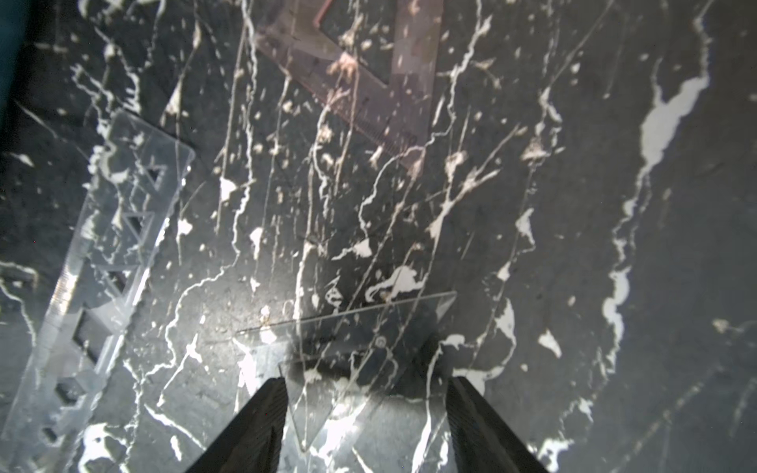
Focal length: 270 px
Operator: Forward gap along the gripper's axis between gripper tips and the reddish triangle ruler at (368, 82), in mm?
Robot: 43 millimeters.
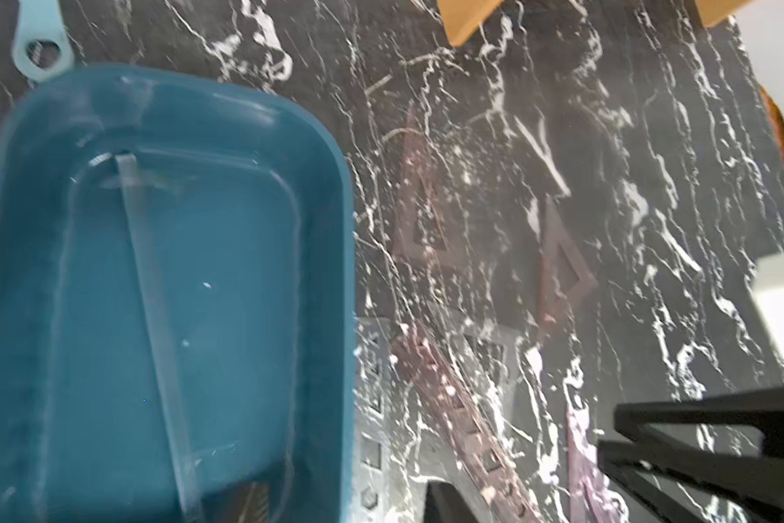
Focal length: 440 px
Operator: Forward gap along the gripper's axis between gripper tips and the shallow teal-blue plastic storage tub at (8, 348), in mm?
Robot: 103 millimeters.
